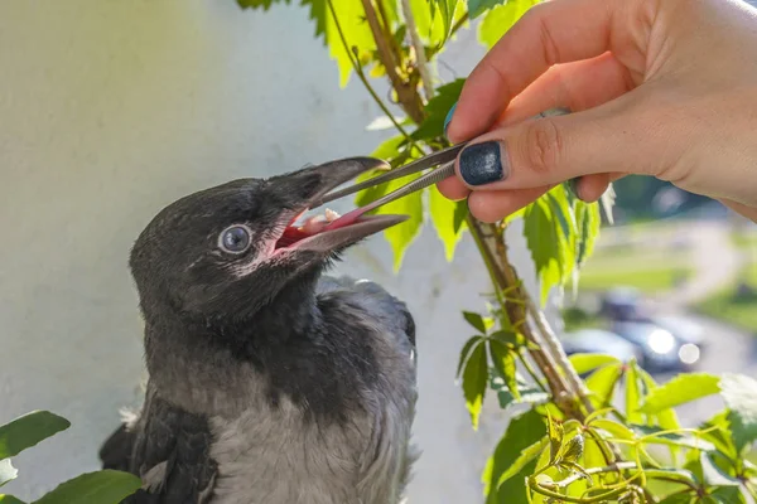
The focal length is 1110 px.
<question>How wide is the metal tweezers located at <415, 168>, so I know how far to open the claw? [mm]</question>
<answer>9mm</answer>
